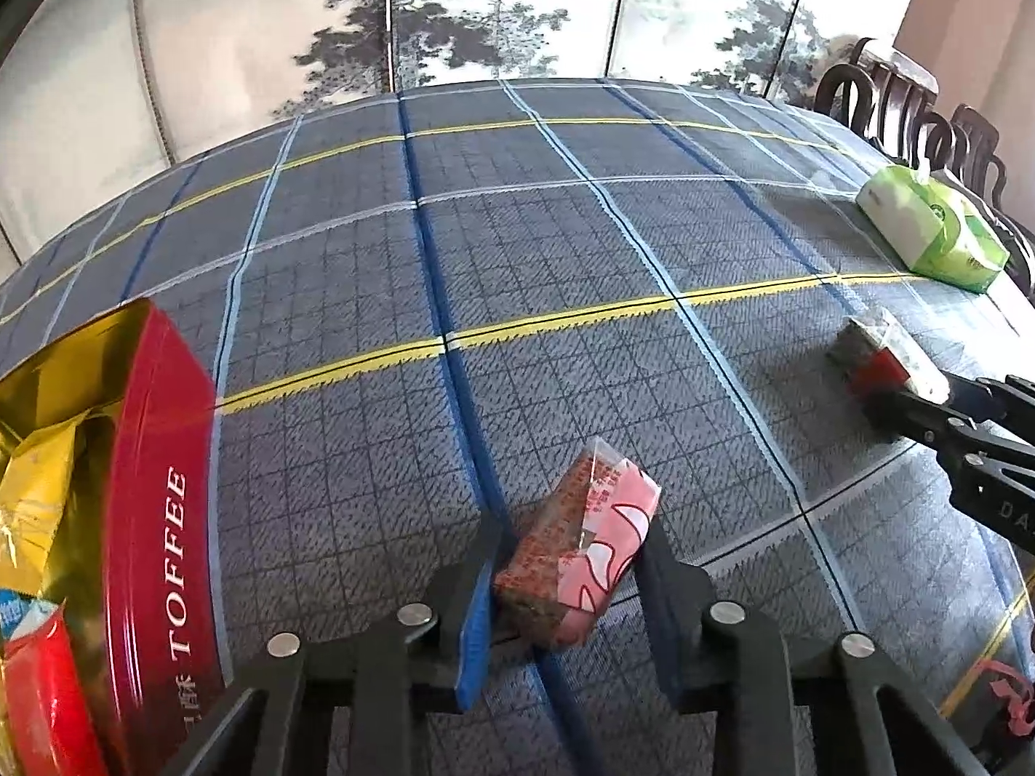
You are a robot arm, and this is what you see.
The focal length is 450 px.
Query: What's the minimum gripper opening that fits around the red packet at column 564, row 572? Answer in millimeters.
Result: ~24 mm.
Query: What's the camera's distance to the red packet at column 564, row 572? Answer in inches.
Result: ~3.7 in.
